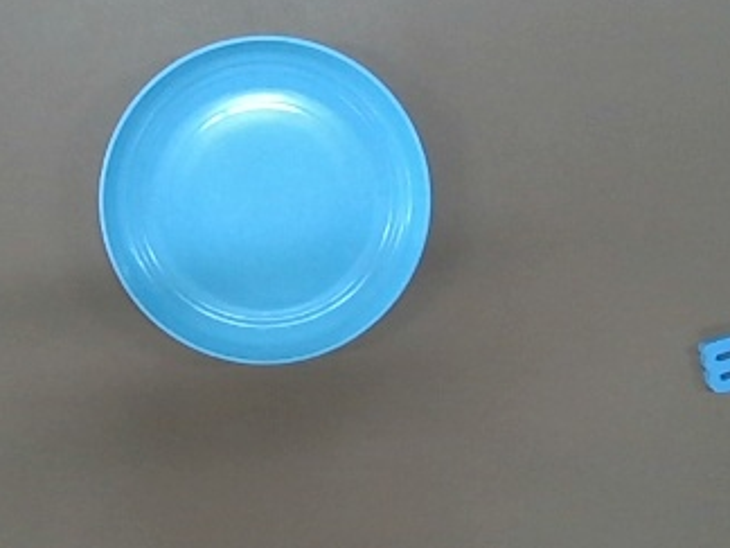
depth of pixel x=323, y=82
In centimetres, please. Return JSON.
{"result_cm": 52.2}

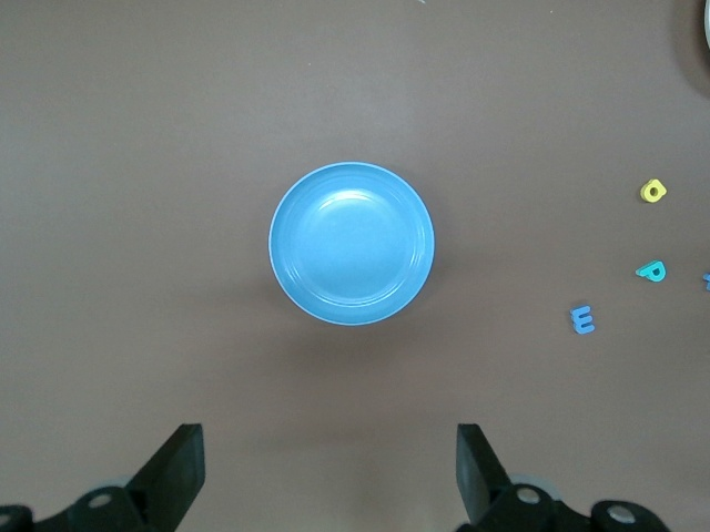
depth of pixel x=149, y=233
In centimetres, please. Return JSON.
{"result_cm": 53.0}

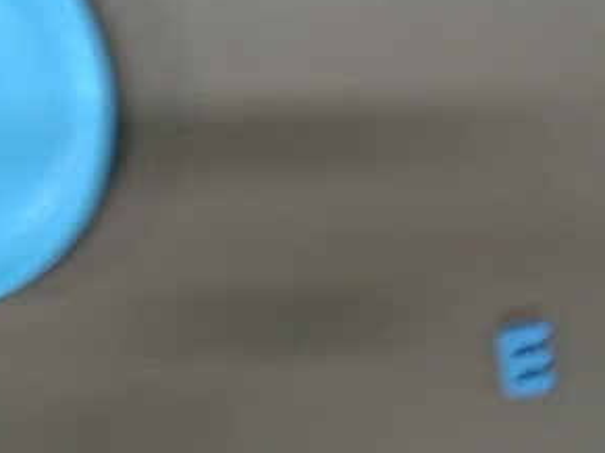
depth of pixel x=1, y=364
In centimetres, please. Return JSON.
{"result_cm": 39.3}

